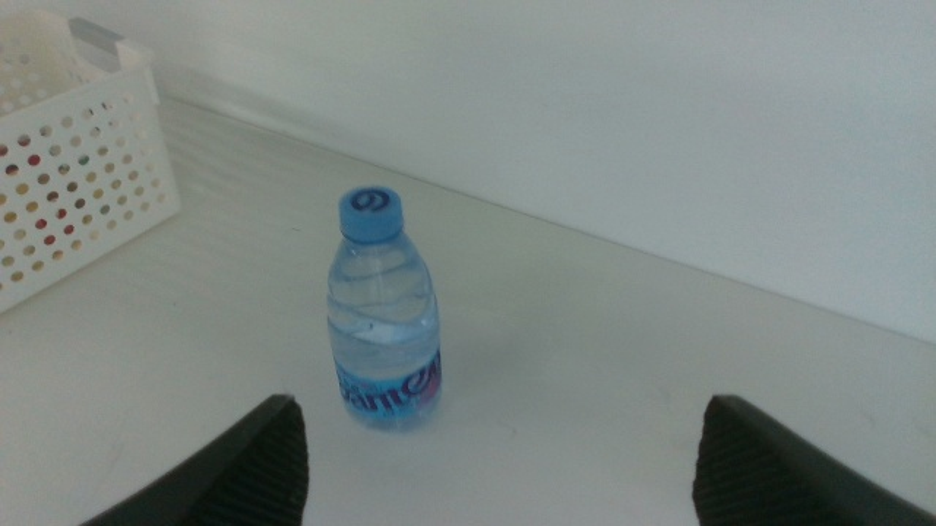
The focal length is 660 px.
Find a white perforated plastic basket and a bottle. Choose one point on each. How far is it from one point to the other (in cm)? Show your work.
White perforated plastic basket: pixel (89, 192), depth ≈ 49.7 cm
Bottle: pixel (382, 297), depth ≈ 33.2 cm
Gap in the image plane ≈ 24.9 cm
Depth gap = 49.7 - 33.2 = 16.5 cm
Distance = sqrt(gap in the image plane^2 + depth gap^2) = sqrt(24.9^2 + 16.5^2) = 29.9 cm
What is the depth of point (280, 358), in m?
0.475
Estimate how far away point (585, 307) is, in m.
0.510
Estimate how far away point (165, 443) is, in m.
0.424
